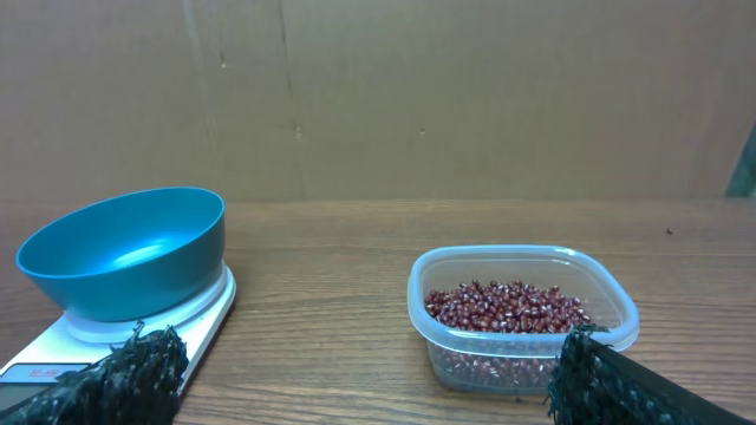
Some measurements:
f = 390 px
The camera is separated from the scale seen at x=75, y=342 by 12.9 in.
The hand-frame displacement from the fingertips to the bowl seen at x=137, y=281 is 7.4 in left, 4.1 in down and 6.9 in forward.
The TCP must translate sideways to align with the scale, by 10.2 in left.
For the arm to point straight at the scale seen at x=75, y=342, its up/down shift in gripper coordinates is 6.7 in down.
